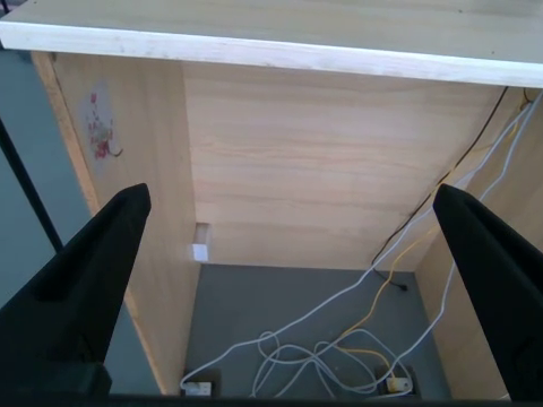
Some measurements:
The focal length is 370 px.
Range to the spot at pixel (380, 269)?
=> 1297 millimeters.
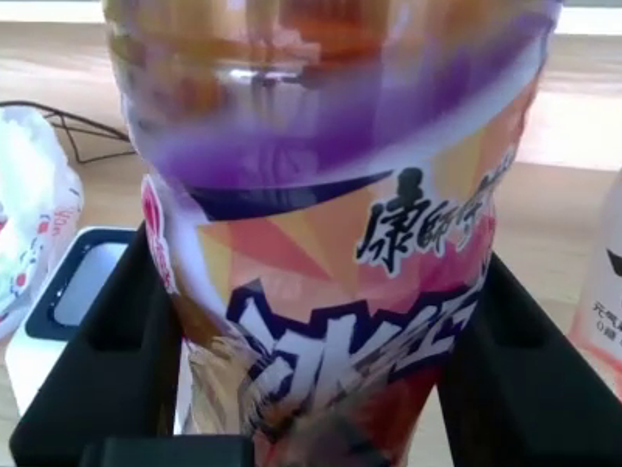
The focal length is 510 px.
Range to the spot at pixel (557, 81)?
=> 495 millimeters.
